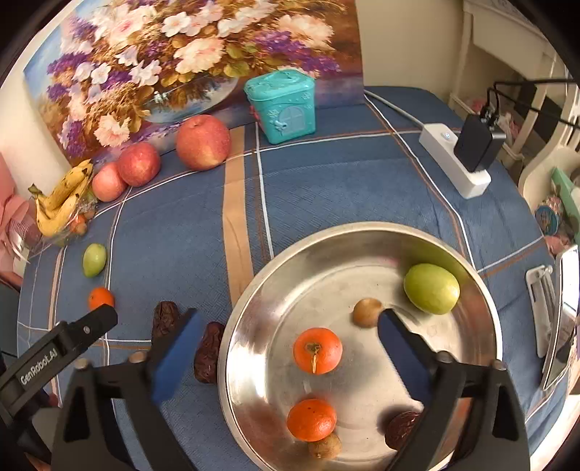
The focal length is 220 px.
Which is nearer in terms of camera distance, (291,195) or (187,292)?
(187,292)

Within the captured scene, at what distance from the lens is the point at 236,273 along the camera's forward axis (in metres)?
0.208

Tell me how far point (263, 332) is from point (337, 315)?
6.3 centimetres

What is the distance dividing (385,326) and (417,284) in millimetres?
75

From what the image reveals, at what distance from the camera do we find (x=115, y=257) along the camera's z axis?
24.6 cm

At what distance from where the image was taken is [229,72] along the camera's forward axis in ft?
0.800

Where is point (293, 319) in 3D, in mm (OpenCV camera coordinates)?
(4, 60, 184)

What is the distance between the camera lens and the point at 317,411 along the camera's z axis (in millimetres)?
126

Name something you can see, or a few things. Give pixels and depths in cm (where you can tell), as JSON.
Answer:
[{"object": "green fruit", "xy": [431, 288], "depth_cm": 14.4}, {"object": "steel bowl", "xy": [254, 308], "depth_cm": 16.8}, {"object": "date", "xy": [401, 428]}]

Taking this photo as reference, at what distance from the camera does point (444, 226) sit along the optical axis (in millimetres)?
186

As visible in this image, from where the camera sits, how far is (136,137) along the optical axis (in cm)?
28.9

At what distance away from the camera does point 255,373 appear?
0.161 m

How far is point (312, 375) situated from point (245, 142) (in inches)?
12.08

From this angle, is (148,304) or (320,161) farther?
(320,161)

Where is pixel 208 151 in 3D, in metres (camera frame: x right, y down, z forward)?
(-0.103, -0.124, 0.250)

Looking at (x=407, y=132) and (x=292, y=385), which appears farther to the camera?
(x=407, y=132)

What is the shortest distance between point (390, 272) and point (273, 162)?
18.7cm

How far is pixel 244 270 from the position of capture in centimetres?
20.8
